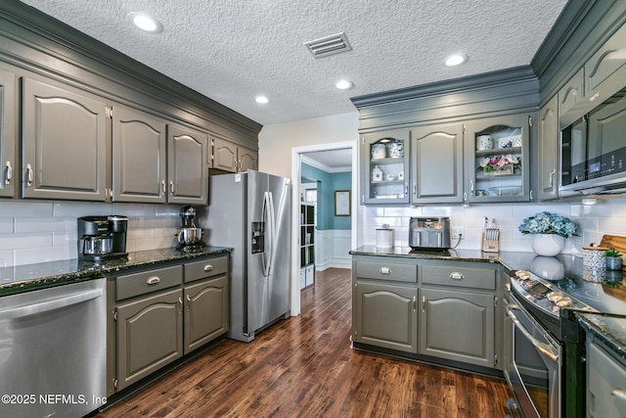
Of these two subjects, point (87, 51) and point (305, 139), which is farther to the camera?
point (305, 139)

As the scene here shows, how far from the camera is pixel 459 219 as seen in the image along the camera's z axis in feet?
9.43

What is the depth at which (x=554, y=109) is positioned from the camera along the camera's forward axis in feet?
6.68

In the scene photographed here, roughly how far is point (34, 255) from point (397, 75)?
10.1 ft

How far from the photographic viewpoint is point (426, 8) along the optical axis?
1677mm

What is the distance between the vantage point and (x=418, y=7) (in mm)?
1670

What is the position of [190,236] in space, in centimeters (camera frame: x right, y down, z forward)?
(-122, 27, 285)

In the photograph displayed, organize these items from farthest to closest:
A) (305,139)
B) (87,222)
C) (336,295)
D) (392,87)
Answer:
(336,295)
(305,139)
(392,87)
(87,222)

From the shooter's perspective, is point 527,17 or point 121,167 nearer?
point 527,17

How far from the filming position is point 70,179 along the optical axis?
189 centimetres

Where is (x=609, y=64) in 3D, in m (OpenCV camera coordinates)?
(1.41, -0.69, 1.36)

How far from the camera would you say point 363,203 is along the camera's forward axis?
3.04 m

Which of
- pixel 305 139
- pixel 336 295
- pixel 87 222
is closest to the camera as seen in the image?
pixel 87 222

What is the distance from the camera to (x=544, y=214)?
2.31 metres

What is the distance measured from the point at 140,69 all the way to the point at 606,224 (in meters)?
3.61

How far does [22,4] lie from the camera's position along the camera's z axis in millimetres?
1629

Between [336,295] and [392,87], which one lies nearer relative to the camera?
[392,87]

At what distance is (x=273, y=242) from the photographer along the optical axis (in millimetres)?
3236

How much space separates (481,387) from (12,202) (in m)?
3.47

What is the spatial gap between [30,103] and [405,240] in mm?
3163

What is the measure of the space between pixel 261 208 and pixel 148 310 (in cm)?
139

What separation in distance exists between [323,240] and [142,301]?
480 cm

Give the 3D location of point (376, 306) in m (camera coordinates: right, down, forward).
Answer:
(0.57, 0.89, 2.59)
